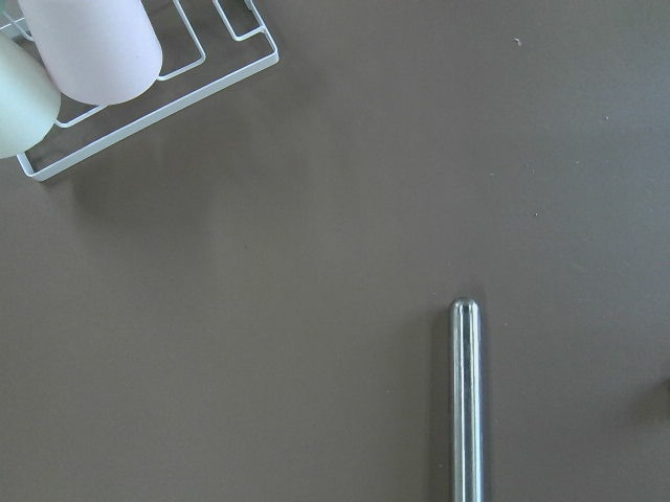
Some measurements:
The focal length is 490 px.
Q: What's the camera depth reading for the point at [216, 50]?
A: 41.7cm.
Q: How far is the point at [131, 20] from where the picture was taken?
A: 29.0cm.
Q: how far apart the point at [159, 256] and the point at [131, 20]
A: 17.7cm.
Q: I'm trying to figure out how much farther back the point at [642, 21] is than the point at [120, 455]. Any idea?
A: 5.7cm.
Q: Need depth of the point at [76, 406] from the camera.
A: 37.8cm.
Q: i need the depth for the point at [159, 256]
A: 39.4cm.
